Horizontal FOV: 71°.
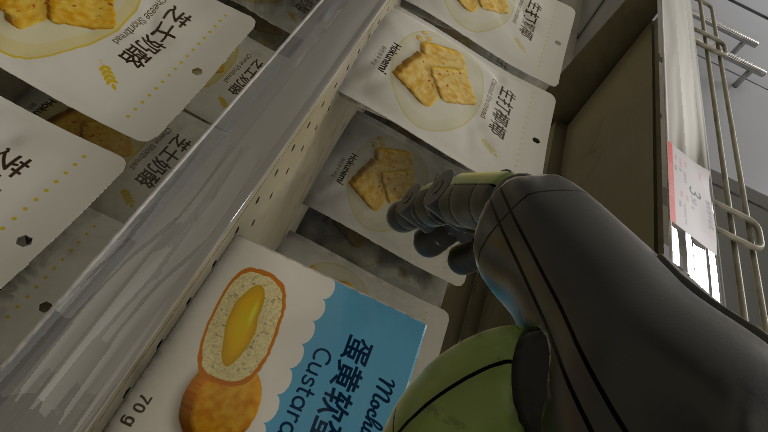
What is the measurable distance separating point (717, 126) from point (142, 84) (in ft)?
1.300

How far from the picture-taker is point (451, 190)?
17.3 centimetres

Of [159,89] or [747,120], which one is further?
[747,120]

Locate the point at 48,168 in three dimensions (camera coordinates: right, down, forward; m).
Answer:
(-0.158, -0.022, 0.255)

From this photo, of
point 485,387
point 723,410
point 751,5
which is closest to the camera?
point 723,410

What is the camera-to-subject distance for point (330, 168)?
441 millimetres

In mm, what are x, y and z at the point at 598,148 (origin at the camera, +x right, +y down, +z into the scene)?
(219, -69, 553)

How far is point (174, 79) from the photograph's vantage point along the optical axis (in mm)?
312

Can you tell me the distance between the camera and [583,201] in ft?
0.400

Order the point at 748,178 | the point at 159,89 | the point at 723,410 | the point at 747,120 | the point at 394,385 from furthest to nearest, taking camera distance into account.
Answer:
the point at 747,120, the point at 748,178, the point at 159,89, the point at 394,385, the point at 723,410

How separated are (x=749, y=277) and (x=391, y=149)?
2.213 feet

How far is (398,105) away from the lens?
341 mm

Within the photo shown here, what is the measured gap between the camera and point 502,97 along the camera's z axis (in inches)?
15.51

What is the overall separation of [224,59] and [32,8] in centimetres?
10.2

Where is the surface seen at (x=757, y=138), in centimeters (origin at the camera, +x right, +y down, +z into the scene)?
(55.8, -11.6, 80.8)

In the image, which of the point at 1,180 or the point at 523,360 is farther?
the point at 1,180

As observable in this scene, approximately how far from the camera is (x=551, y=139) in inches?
26.62

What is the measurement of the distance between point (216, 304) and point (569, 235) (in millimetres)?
157

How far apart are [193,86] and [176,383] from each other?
0.182 meters

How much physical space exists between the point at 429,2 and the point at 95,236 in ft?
0.975

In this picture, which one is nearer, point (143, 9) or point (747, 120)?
point (143, 9)

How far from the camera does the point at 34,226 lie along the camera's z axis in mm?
237

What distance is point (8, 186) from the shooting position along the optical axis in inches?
9.51
